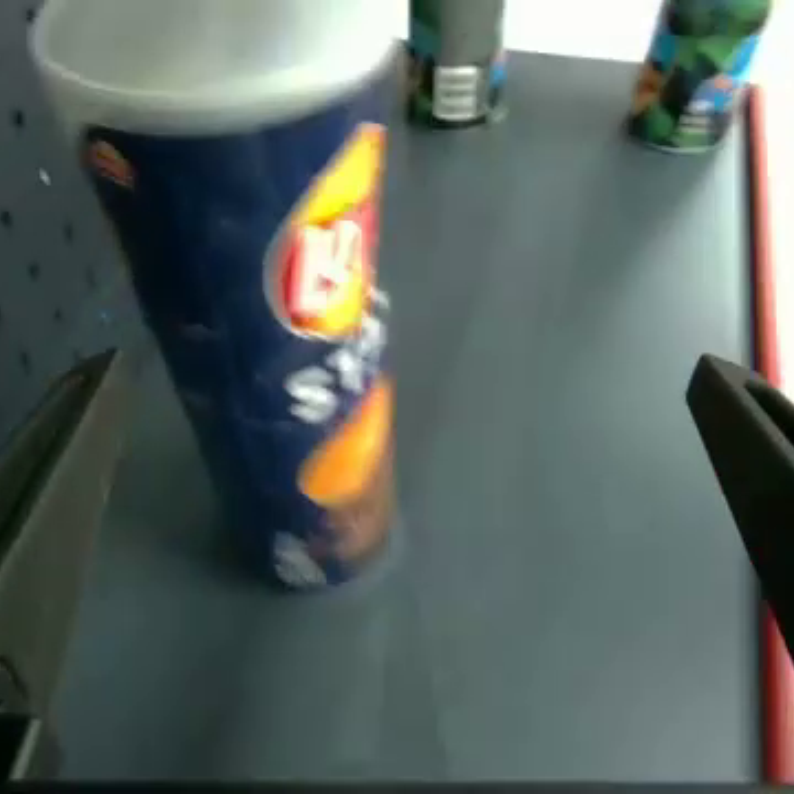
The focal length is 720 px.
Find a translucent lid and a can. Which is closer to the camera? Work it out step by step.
Translucent lid: at (188, 67), depth ≈ 11.6 cm
Can: at (693, 78), depth ≈ 40.3 cm
Comparison: 11.6 < 40.3
Closer: translucent lid
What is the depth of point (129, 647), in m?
0.268
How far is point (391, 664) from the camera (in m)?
0.257
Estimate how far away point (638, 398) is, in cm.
32.2
